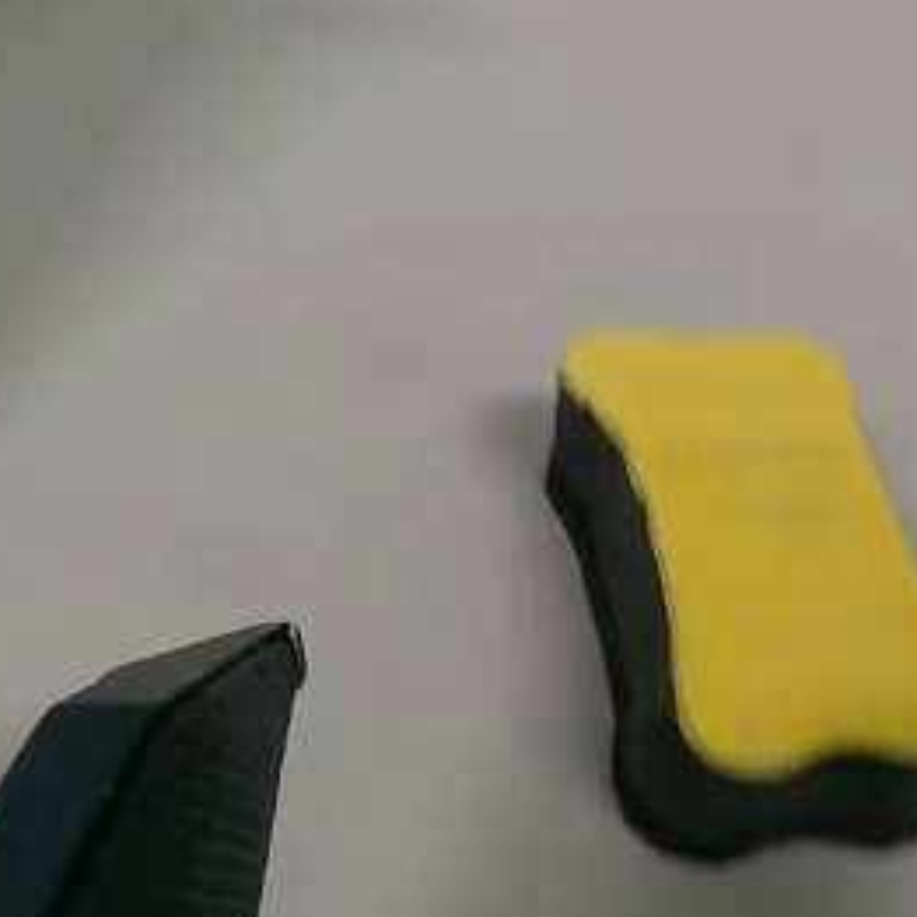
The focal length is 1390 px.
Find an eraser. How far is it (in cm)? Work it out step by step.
Position in the image: (761, 582)
Opposite edges: (595, 623), (915, 549)
Size in the image = √((915 − 595)² + (623 − 549)²) = 328 px
Real size ≈ 3.7 cm
Depth = focal length × real size ÷ size in the image = 1390 × 3.7 ÷ 328 = 15.7 cm
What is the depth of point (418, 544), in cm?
17.0
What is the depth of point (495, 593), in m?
0.167
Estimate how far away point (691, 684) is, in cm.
13.8
